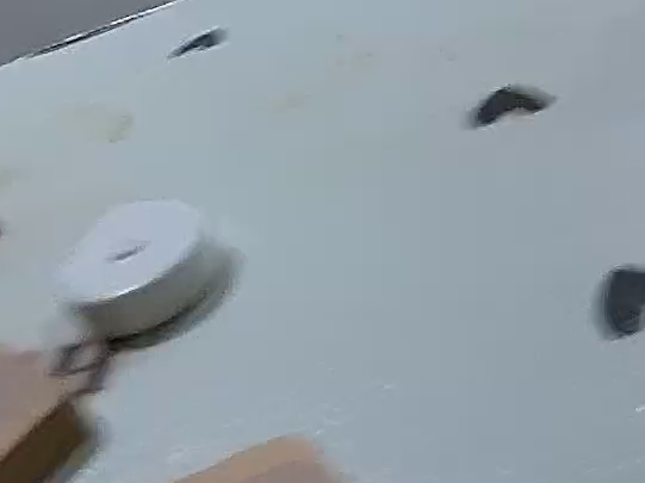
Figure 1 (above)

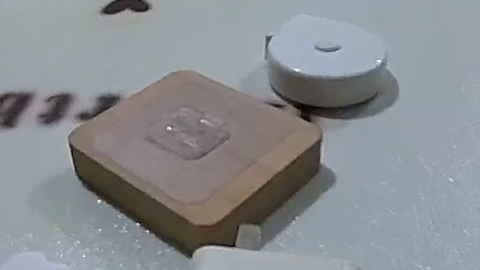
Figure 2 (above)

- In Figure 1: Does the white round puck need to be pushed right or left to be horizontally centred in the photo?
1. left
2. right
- 2.
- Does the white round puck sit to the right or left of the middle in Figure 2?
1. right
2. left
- 1.
